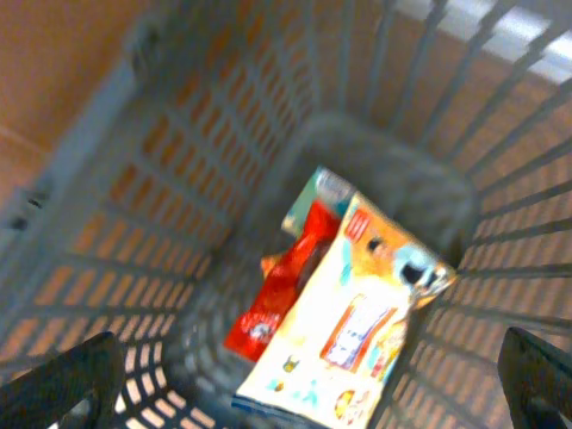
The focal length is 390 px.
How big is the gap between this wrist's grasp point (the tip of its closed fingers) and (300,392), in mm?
295

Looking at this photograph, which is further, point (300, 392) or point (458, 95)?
point (300, 392)

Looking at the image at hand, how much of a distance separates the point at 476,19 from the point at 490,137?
12.5 cm

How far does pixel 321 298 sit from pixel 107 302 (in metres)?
0.174

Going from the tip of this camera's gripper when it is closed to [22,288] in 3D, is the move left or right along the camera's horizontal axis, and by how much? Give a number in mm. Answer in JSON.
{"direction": "left", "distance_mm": 149}

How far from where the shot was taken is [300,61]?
35.9 centimetres

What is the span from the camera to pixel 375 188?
43.6 cm

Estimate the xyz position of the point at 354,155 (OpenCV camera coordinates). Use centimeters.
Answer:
(8.0, -6.9, 44.7)

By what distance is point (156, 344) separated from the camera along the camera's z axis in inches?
15.79

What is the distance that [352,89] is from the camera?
1.322 feet

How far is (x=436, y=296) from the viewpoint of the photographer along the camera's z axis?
383mm

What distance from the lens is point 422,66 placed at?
1.041 ft

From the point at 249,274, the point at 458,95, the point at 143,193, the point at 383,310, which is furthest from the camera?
the point at 249,274

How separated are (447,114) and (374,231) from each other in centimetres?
12.9

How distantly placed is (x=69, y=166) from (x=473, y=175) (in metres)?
0.372

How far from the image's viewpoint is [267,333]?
36.3 centimetres

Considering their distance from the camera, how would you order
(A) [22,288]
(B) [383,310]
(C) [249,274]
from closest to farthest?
1. (A) [22,288]
2. (B) [383,310]
3. (C) [249,274]

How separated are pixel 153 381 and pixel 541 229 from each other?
0.370 meters

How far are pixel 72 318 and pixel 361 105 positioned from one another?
330 mm

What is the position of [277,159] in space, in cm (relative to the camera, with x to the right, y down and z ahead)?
(-0.9, -6.4, 44.9)

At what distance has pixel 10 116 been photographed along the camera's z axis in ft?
1.210

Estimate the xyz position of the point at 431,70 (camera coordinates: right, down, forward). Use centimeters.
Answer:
(12.2, -12.0, 31.5)

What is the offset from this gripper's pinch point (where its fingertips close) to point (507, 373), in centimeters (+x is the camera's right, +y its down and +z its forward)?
(4.8, 0.5, -0.6)

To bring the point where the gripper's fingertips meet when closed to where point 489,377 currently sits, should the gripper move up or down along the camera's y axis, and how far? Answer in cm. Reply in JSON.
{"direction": "down", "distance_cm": 7.3}

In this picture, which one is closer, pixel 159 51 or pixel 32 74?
pixel 159 51

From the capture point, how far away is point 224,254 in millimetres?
435
